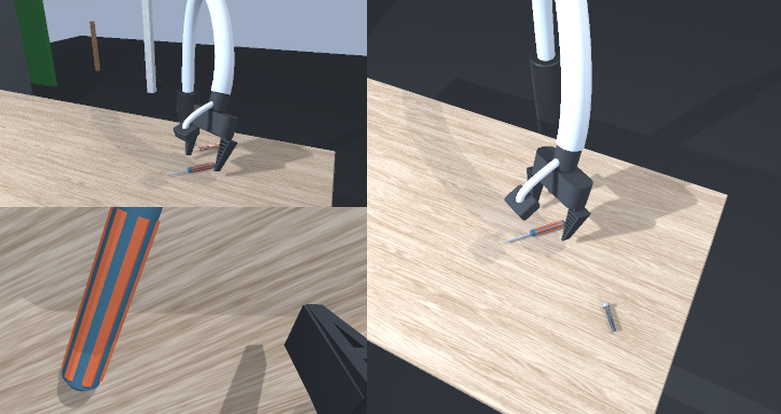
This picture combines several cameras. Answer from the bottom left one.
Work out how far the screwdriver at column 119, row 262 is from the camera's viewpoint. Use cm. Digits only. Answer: 8.7
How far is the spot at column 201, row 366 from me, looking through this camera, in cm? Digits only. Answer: 12.1
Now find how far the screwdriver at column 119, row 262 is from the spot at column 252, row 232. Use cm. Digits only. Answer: 4.4
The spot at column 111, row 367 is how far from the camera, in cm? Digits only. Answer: 11.6
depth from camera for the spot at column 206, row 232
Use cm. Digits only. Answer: 10.2
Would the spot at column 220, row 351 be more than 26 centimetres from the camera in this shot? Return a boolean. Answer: false
